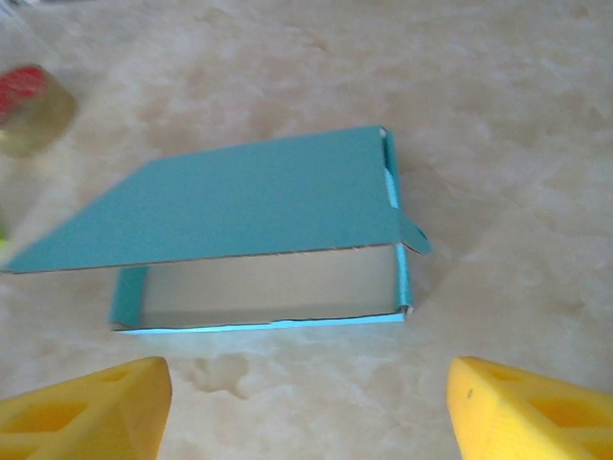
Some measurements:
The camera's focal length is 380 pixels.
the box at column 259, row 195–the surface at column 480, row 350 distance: 15.6 centimetres.
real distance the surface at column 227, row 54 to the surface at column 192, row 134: 10.8 centimetres.
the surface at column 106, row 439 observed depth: 6.6 centimetres.
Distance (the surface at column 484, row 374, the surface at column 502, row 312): 16.7 centimetres.
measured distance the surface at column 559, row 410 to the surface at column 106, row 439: 8.5 centimetres.
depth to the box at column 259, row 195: 20.3 centimetres.
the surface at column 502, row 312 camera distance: 22.5 centimetres.
